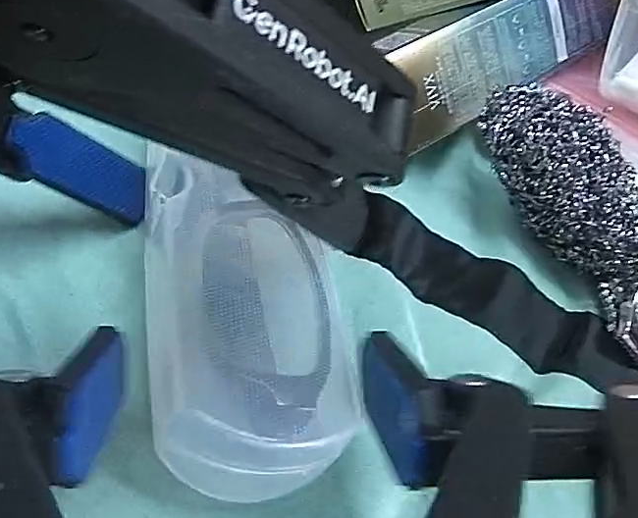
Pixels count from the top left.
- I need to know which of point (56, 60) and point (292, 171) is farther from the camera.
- Farther: point (292, 171)
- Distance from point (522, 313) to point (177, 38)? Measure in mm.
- Best guess: 160 millimeters.
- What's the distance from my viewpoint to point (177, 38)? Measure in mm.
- That's 90 millimeters.
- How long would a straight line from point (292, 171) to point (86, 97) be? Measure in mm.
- It's about 39 millimeters.
